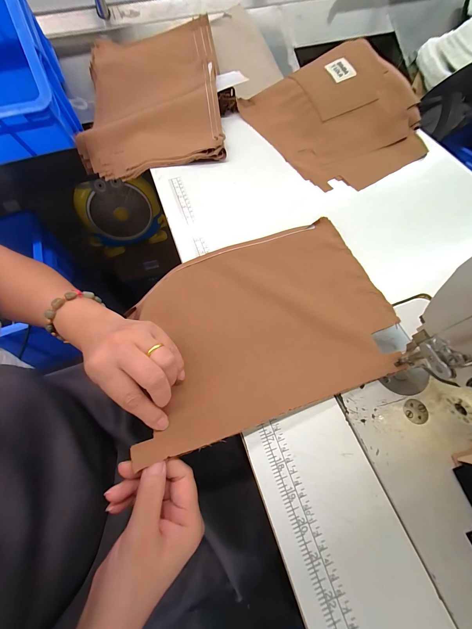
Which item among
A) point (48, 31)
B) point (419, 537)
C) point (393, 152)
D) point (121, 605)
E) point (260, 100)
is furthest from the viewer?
point (48, 31)

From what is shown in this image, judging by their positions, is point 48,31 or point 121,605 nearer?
point 121,605

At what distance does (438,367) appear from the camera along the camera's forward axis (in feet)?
0.661

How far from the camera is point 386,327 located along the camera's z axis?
29.5cm

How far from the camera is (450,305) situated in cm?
16.8

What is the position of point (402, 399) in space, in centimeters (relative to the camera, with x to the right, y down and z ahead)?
(18.4, 9.4, 26.1)

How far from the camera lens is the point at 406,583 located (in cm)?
19.9

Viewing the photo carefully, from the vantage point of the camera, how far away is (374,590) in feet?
0.653

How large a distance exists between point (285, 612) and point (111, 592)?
78.1 centimetres

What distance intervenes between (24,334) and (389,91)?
85.5 centimetres

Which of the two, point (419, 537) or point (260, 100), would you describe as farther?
point (260, 100)

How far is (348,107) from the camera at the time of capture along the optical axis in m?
0.445

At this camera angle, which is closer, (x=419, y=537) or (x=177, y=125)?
(x=419, y=537)

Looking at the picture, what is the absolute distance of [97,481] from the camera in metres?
0.273

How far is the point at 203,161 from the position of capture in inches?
17.05

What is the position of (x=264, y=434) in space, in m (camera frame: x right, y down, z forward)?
(0.030, 0.126, 0.248)

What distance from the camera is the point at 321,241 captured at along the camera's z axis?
35.0 cm

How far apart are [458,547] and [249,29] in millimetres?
1065

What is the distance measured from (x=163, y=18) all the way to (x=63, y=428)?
948mm

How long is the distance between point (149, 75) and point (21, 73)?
0.279 meters

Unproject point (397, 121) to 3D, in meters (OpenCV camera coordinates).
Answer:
(0.297, -0.356, 0.435)

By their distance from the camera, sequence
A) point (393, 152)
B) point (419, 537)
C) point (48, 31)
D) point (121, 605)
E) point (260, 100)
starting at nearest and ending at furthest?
point (121, 605), point (419, 537), point (393, 152), point (260, 100), point (48, 31)

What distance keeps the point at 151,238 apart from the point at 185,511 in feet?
2.790
